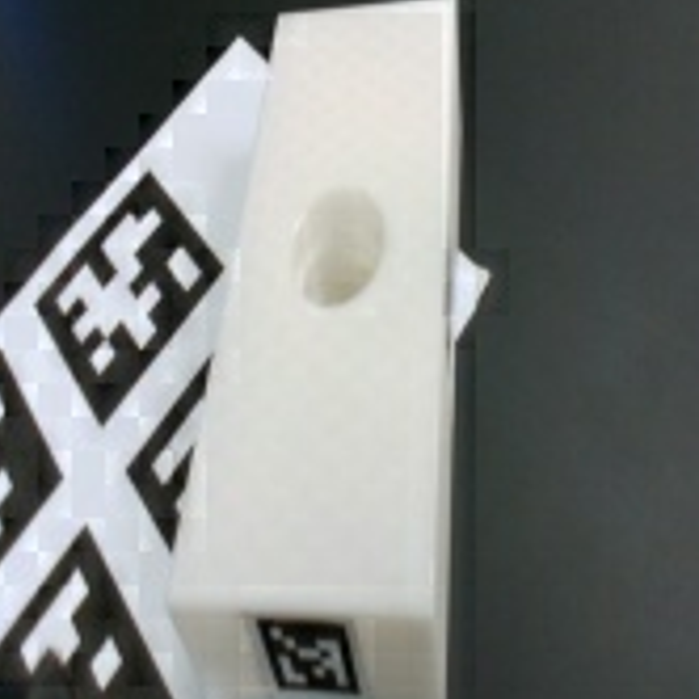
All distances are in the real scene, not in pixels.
Determine the distance from the spot at (570,275) to the spot at (667,2).
0.084 metres.
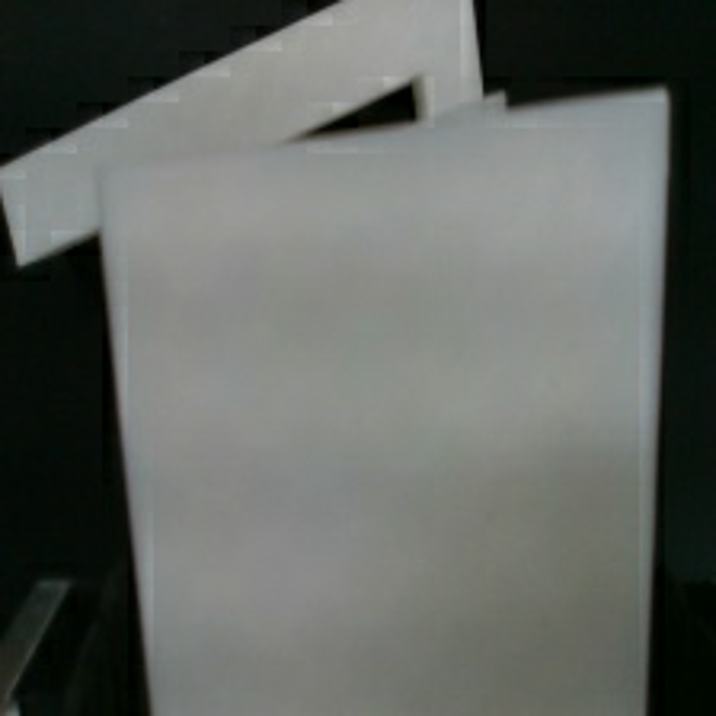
Determine the distance from the spot at (698,238) to the spot at (679,465).
0.058 metres.
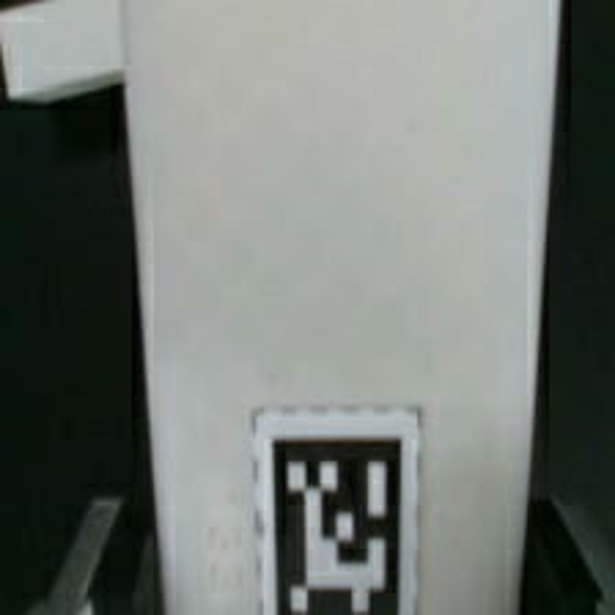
Determine the distance from the spot at (75,163) to the spot at (91,37).
0.050 metres.
